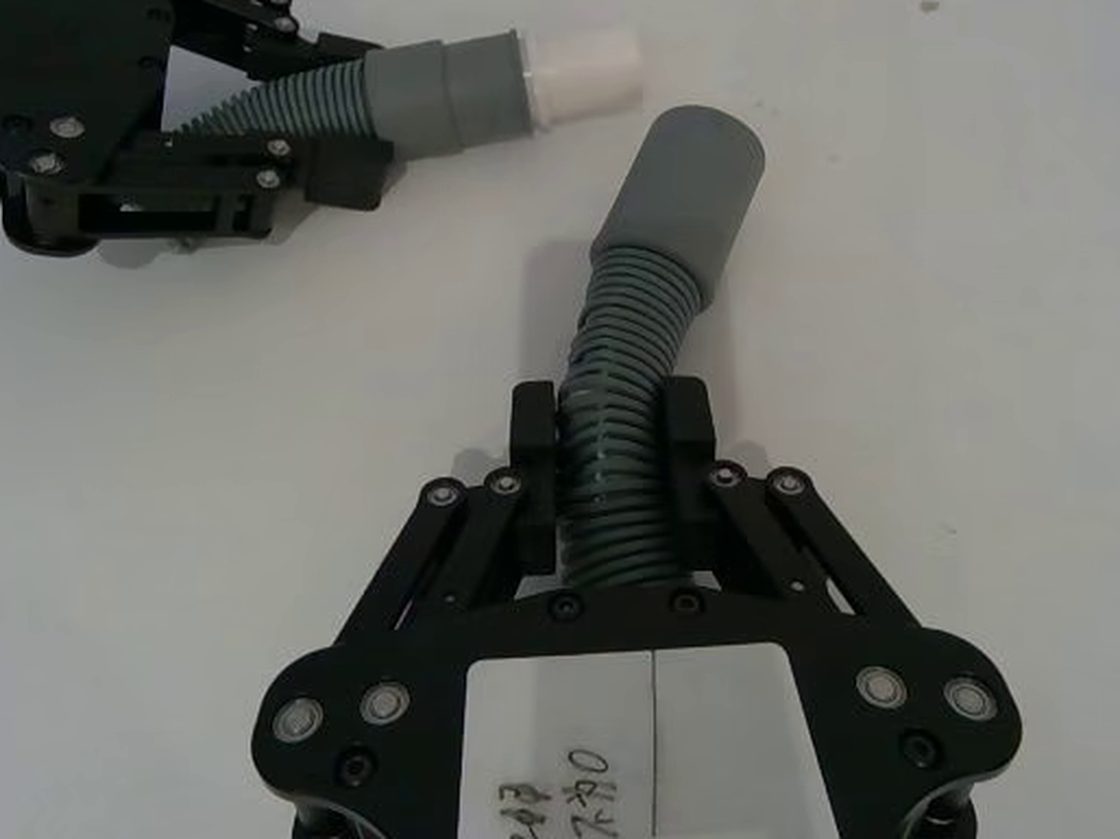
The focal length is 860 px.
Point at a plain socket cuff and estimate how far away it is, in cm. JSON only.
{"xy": [685, 181], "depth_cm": 17.7}
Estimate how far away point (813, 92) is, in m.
0.202
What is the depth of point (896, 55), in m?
0.204
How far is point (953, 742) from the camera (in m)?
0.098
